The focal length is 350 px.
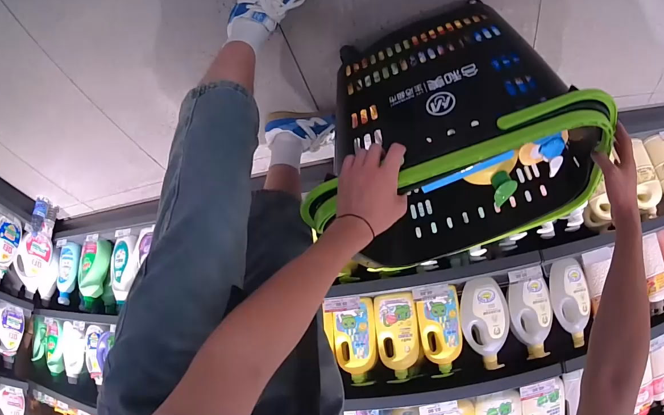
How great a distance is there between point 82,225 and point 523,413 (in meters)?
1.898

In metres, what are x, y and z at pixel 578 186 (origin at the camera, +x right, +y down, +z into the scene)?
(0.485, -0.034, 0.566)

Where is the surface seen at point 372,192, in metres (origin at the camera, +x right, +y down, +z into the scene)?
(0.051, -0.019, 0.442)

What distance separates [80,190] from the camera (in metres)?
1.219

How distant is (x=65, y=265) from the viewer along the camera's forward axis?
133.0 cm

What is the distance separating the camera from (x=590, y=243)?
84.4 centimetres

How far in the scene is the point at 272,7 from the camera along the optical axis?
21.72 inches

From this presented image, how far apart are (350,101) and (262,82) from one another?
0.320m

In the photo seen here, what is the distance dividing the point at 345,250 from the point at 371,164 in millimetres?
120

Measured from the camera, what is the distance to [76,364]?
43.05 inches

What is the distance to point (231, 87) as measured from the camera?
1.422ft

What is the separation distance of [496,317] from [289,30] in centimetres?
87.9

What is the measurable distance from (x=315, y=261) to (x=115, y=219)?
4.338ft

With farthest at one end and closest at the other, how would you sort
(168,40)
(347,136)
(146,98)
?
(146,98)
(168,40)
(347,136)

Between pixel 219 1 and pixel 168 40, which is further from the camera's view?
pixel 168 40

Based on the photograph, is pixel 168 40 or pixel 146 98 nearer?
pixel 168 40

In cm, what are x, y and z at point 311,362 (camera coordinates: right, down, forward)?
(-2.7, 20.4, 42.9)

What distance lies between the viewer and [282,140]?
0.897 metres

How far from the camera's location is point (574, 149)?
1.811 feet

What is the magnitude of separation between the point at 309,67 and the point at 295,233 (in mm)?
402

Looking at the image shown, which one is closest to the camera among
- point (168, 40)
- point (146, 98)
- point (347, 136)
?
point (347, 136)

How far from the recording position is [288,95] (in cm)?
87.3
